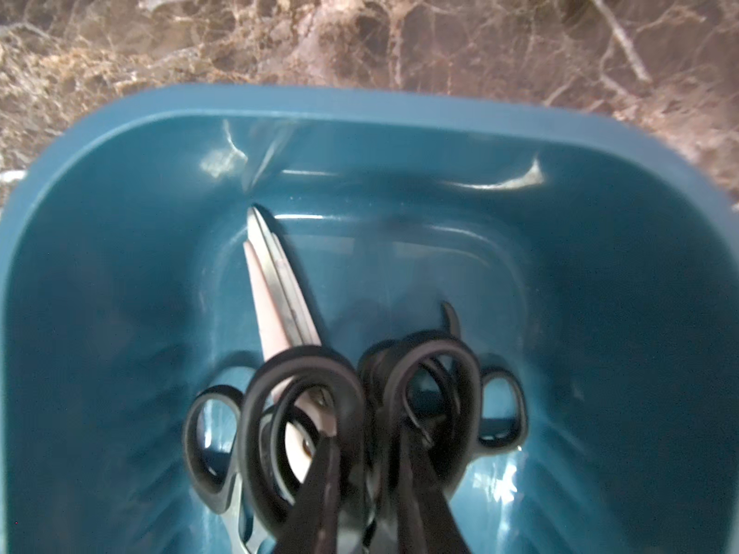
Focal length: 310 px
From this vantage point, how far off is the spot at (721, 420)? approximately 0.068m
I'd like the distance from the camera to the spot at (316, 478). approximately 0.077m
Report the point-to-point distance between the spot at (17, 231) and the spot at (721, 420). approximately 0.152m
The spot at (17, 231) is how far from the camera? approximately 0.062m
